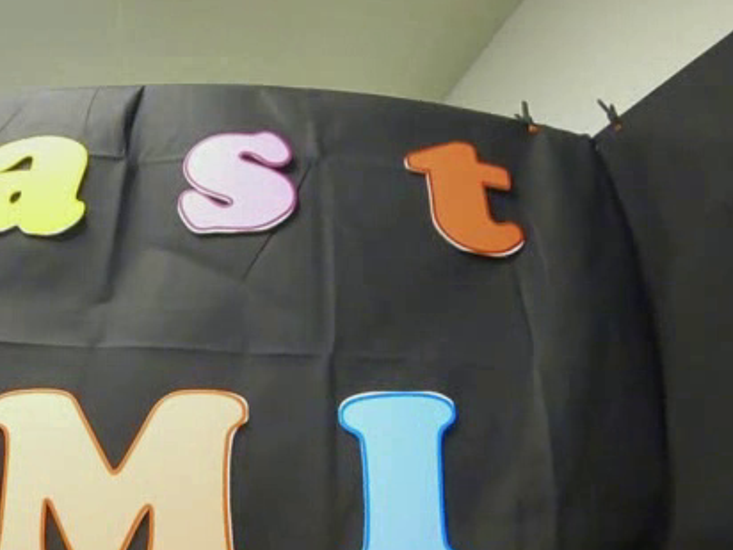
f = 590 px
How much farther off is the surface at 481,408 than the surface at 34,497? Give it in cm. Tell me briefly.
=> Around 18.1cm, I think.
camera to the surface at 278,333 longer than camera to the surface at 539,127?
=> No.
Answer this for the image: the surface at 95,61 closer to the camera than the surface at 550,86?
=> No.
